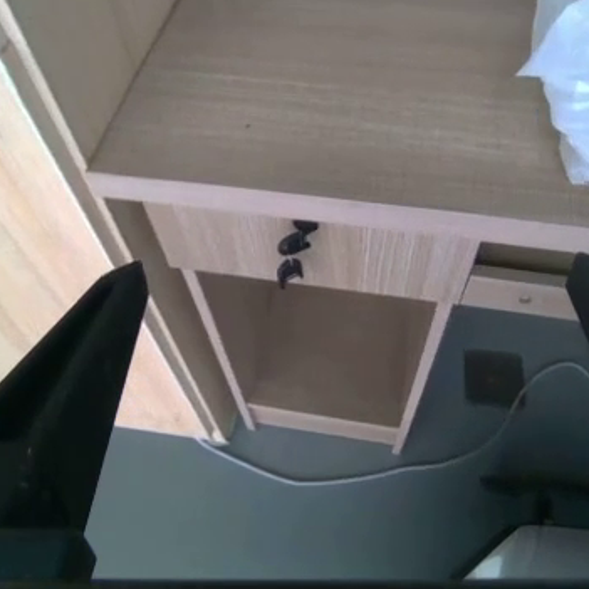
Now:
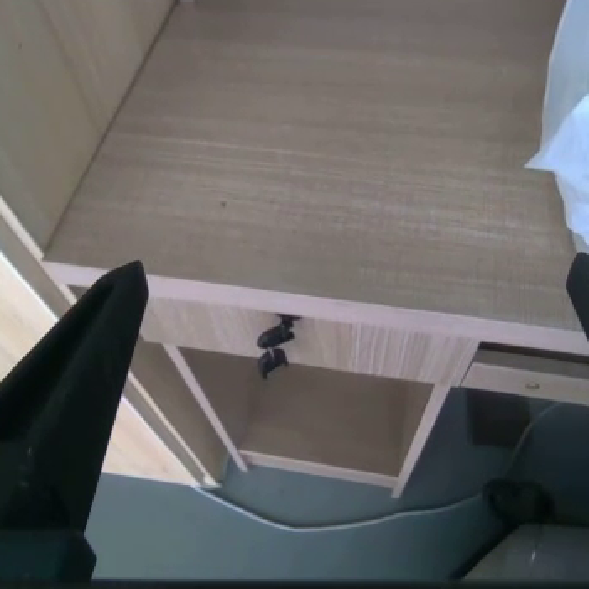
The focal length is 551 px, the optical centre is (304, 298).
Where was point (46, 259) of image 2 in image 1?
[89, 170]
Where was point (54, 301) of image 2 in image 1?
[93, 216]
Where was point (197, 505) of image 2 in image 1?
[204, 462]
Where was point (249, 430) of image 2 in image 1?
[257, 387]
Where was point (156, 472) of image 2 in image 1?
[169, 423]
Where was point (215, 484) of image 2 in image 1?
[223, 440]
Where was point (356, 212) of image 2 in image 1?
[367, 131]
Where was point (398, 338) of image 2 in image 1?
[404, 248]
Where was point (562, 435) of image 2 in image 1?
[556, 396]
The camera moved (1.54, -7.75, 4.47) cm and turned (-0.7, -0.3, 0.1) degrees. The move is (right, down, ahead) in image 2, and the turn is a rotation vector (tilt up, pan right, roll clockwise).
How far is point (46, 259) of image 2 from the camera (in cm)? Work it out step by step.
Match in image 1: (89, 170)
Lens distortion: small
Without the rotation = (89, 170) rotated by (0.7, 0.3, -0.1) degrees = (91, 164)
Parallax in y = 164 − 259 = -95 px
Pixels from centre = 164 − 298 = -134 px
Depth = (focal length × move down − pixels from centre × move ahead) / parallax = (551 × (-7.75) − (-134) × 4.47) / (-95) = (-4270.25 − (-598.98)) / (-95) = -3671.27 / (-95) = 38.6 cm
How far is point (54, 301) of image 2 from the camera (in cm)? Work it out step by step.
Match in image 1: (93, 216)
Lens distortion: small
Without the rotation = (93, 216) rotated by (0.7, 0.3, -0.1) degrees = (96, 210)
Parallax in y = 210 − 301 = -91 px
Pixels from centre = 210 − 298 = -88 px
Depth = (focal length × move down − pixels from centre × move ahead) / parallax = (551 × (-7.75) − (-88) × 4.47) / (-91) = (-4270.25 − (-393.36)) / (-91) = -3876.89 / (-91) = 42.6 cm
